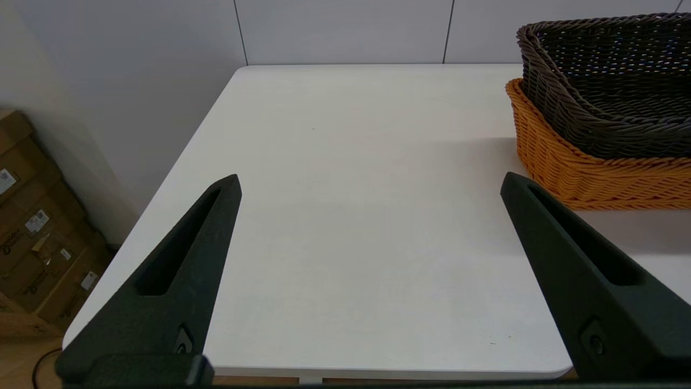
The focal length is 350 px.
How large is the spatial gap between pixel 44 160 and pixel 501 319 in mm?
1048

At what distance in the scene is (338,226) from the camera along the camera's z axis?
37.7 cm

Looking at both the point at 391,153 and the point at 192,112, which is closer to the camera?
the point at 391,153

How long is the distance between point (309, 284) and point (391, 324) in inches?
3.26

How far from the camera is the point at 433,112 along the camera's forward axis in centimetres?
55.4

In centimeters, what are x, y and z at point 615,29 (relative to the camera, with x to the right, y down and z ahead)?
(34.6, -22.1, 45.0)

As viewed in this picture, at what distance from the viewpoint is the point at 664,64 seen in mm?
480

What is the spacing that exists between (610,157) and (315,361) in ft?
1.071

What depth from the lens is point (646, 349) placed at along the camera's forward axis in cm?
6.3

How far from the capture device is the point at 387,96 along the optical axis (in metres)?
0.593

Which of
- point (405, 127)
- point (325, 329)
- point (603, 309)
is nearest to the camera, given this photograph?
point (603, 309)

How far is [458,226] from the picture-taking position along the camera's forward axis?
14.86 inches

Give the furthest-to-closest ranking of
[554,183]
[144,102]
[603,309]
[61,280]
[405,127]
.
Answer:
[61,280], [144,102], [405,127], [554,183], [603,309]

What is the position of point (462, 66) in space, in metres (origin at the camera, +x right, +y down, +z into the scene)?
(0.221, -0.261, 0.683)

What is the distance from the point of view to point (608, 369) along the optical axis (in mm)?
73

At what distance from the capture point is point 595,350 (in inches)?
3.06

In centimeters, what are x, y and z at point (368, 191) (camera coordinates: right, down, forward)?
(2.2, -0.9, 41.9)

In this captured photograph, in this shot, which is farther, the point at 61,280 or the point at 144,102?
the point at 61,280

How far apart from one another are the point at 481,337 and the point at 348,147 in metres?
0.295

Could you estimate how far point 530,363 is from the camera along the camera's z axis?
269 millimetres

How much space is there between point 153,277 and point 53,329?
1.162 m

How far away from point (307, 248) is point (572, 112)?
0.935ft

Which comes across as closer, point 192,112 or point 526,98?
point 526,98
